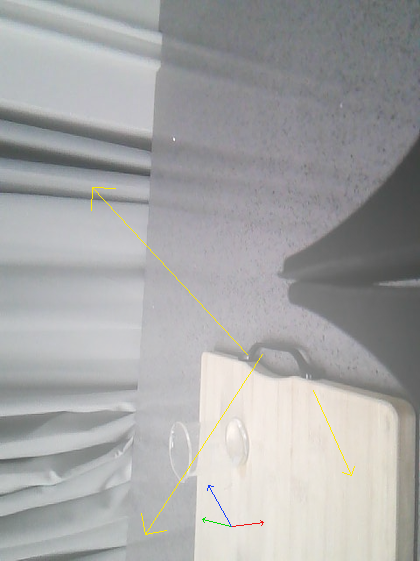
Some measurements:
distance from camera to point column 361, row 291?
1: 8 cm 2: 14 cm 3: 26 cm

1

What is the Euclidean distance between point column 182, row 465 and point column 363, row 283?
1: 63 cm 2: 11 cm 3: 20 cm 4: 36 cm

4

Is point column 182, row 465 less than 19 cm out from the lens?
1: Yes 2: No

2

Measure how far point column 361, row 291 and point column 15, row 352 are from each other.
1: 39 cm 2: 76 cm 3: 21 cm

2

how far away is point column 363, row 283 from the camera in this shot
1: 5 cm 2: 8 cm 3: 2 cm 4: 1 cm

2

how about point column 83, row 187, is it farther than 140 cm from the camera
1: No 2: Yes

1

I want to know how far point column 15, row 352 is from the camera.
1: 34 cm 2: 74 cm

2

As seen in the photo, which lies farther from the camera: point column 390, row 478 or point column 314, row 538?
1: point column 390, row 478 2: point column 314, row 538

2

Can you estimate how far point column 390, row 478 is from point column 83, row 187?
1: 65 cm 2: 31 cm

1

